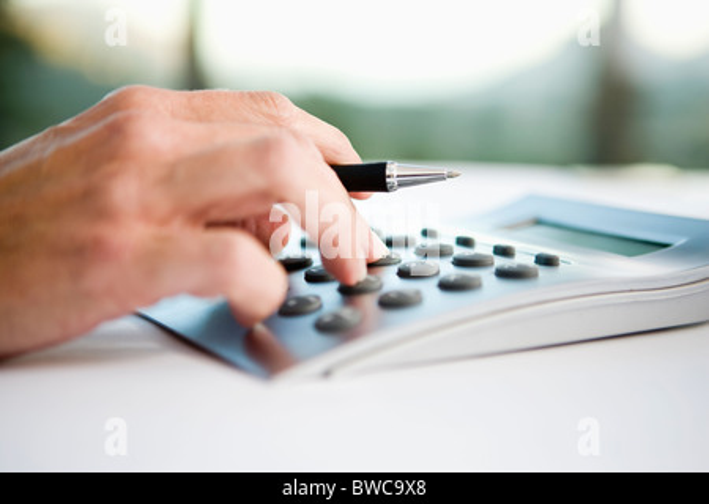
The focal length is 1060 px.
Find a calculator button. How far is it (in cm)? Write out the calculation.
Position in the image: (300, 306)
Endpoints: (279, 309), (322, 301)
Size in the image = sqrt((322 - 279)**2 + (309 - 301)**2) = 44 px
Physical size ~ 1.4 cm
Depth = focal length * physical size / size in the image = 1060 * 1.4 / 44 = 33.7 cm
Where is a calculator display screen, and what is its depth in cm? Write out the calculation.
Position in the image: (586, 238)
Endpoints: (509, 229), (668, 246)
Size in the image = sqrt((668 - 509)**2 + (246 - 229)**2) = 160 px
Physical size ~ 6.7 cm
Depth = focal length * physical size / size in the image = 1060 * 6.7 / 160 = 44.4 cm
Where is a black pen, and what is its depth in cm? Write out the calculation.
Position in the image: (388, 175)
Endpoints: (337, 175), (459, 175)
Size in the image = 459 - 337 = 122 px
Physical size ~ 4.5 cm
Depth = focal length * physical size / size in the image = 1060 * 4.5 / 122 = 39.1 cm
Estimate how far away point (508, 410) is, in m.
0.297
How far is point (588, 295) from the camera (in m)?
0.342
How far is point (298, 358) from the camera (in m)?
0.306
